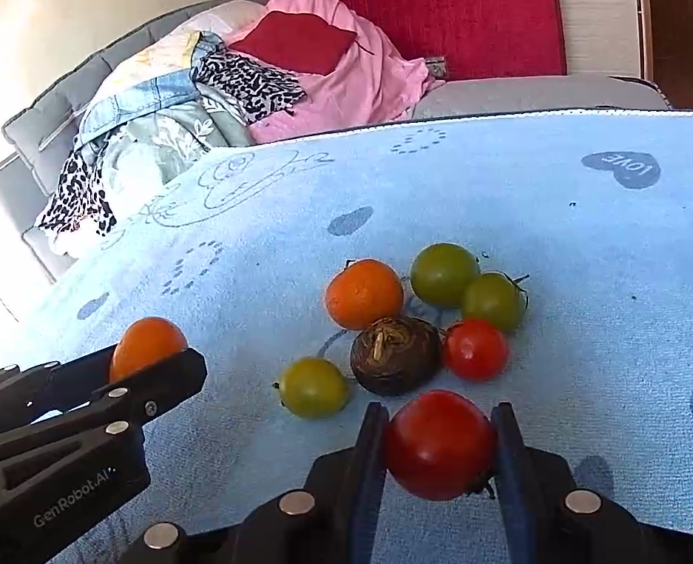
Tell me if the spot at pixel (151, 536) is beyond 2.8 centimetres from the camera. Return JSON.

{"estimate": true}

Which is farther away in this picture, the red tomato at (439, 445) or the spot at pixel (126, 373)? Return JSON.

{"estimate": "spot at pixel (126, 373)"}

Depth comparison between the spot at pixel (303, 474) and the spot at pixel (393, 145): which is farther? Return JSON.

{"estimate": "spot at pixel (393, 145)"}

